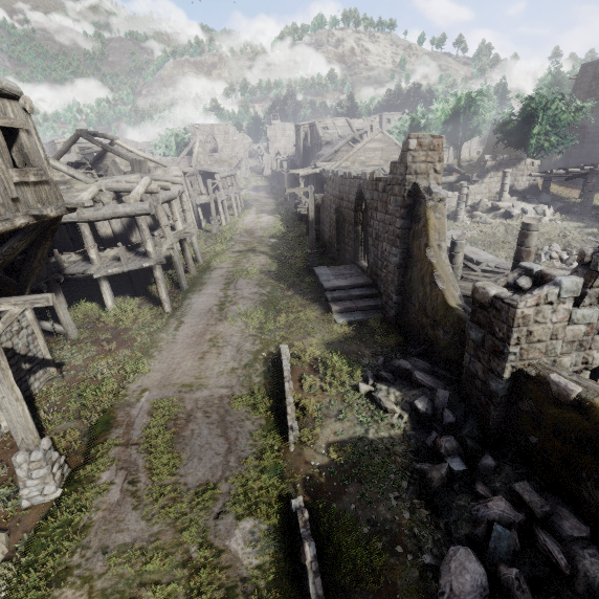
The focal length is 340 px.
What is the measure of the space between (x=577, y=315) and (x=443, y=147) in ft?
21.0

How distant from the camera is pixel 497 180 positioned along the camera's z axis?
2685 cm

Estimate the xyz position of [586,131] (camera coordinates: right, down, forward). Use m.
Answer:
(25.74, -15.08, 29.56)

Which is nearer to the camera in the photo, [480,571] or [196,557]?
[480,571]

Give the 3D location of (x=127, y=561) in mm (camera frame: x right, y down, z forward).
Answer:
(-3189, 4848, 6354)

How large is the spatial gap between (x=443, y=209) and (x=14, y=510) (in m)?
13.4

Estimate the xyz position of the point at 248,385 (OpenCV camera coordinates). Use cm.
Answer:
(-157, 266, 1045)

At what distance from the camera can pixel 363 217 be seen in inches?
669

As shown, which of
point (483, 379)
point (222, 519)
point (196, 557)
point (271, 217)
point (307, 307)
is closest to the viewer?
point (196, 557)

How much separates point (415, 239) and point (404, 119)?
3384cm

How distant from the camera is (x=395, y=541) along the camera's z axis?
674cm

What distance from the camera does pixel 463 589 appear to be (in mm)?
5778

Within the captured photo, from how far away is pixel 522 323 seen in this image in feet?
22.7

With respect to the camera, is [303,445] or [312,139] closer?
[303,445]

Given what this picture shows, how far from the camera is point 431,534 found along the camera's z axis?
22.3ft

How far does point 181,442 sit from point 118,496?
5.50ft

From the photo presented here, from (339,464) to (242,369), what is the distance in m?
4.43

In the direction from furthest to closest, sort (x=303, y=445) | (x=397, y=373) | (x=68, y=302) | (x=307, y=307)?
(x=68, y=302) > (x=307, y=307) > (x=397, y=373) > (x=303, y=445)

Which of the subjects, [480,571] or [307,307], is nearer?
[480,571]

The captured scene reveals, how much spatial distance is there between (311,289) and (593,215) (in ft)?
68.6

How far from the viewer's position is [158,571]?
6275 millimetres

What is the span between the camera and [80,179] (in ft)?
50.3

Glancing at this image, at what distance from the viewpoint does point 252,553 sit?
6.45 meters
